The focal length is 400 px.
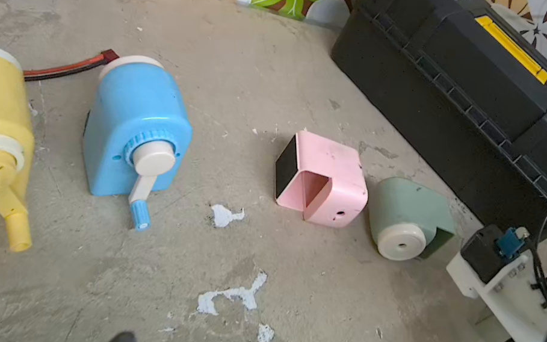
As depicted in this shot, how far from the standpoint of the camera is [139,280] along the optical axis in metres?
0.313

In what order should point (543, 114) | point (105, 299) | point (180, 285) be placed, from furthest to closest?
point (543, 114), point (180, 285), point (105, 299)

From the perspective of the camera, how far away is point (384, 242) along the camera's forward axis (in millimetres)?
402

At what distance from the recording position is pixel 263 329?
329 millimetres

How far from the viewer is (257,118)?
464mm

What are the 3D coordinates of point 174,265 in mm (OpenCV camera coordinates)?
(-69, 64, 329)

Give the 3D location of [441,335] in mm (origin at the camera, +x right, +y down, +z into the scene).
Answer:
(171, 153, 400)

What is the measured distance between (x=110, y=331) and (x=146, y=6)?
0.346 meters

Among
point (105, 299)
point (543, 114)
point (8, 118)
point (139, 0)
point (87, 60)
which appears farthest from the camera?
point (139, 0)

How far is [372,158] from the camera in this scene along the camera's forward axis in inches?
20.33

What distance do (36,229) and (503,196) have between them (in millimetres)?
497

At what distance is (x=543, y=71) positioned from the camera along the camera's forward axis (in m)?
0.495

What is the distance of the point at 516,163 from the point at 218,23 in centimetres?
42.0

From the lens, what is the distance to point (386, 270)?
16.47 inches

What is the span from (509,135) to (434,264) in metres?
0.182

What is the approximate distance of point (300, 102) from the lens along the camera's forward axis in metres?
0.518

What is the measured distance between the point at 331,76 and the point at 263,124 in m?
0.184

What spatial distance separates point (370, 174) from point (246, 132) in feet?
0.541

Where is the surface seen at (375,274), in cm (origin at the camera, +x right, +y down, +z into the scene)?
(10.5, 9.7, 40.8)

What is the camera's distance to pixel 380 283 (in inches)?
15.91

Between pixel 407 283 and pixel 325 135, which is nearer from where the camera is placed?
pixel 407 283

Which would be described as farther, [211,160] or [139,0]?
[139,0]
